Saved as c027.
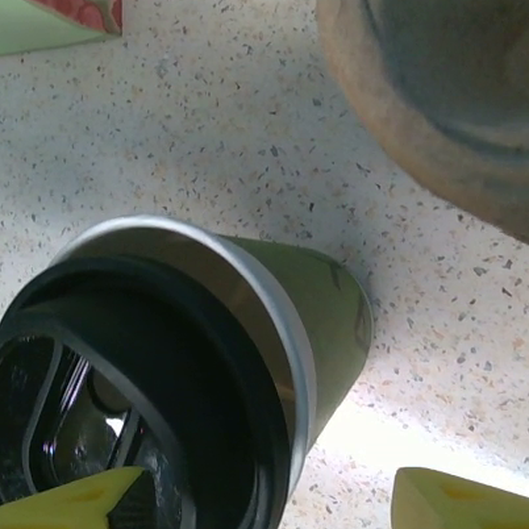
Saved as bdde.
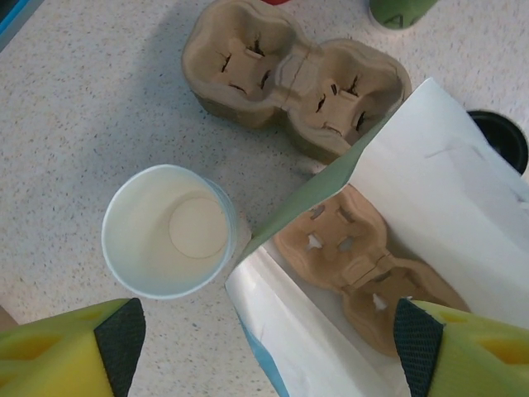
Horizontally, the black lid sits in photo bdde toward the right.
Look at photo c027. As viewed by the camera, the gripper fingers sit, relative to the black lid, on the right.
